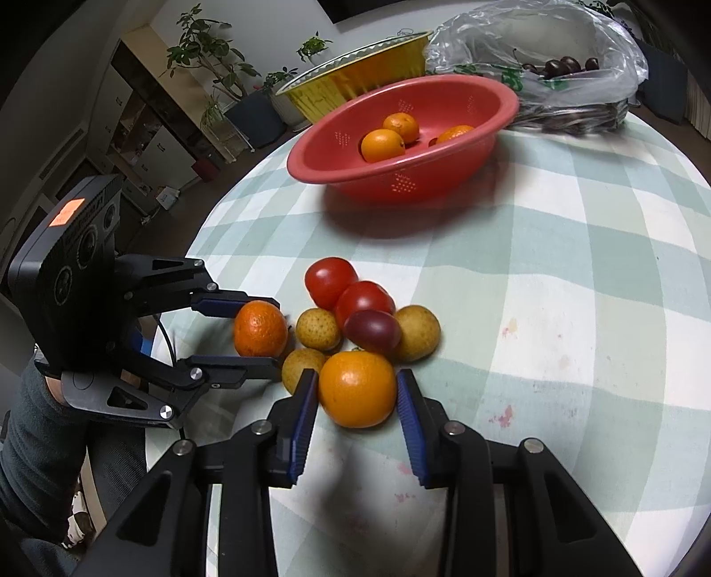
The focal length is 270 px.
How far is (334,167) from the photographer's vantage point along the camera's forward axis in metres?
0.229

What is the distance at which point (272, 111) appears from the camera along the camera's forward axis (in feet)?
5.873

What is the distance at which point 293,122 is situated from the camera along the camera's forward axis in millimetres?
1822

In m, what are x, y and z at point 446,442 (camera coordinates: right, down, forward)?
(0.027, 0.040, 0.071)

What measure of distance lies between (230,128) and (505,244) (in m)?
2.889

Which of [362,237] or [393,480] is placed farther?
[362,237]

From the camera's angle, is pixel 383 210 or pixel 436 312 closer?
pixel 436 312

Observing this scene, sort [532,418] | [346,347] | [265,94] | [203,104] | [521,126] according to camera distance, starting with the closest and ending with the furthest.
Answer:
1. [532,418]
2. [346,347]
3. [521,126]
4. [265,94]
5. [203,104]

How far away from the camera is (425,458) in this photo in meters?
0.067

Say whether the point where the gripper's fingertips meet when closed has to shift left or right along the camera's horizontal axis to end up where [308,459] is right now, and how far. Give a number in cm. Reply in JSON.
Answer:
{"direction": "left", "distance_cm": 2.7}

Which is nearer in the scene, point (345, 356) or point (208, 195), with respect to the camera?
point (345, 356)

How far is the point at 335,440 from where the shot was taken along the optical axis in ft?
0.424

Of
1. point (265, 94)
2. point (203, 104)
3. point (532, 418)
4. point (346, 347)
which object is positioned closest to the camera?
point (532, 418)

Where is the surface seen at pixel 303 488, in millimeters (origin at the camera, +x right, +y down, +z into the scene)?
(-28, 97, 121)

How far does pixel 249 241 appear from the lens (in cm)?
27.0

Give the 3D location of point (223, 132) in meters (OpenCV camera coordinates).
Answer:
(-1.330, -1.765, 2.067)

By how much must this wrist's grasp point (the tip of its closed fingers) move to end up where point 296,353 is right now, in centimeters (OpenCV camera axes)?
(-3.3, -1.2, 1.1)

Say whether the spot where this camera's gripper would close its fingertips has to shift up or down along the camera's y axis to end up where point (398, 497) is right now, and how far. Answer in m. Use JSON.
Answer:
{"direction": "down", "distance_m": 0.050}

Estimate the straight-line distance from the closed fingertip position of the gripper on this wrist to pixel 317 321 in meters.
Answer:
0.041

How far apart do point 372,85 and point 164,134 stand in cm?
346.8

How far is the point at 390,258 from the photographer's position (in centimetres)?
17.4

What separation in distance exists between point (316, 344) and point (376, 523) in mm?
99

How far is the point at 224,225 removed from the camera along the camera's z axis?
0.332m

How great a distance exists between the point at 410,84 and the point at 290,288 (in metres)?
0.241

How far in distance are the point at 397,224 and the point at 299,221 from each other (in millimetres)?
103

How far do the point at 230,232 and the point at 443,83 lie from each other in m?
0.298

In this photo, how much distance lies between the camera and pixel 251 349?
148mm
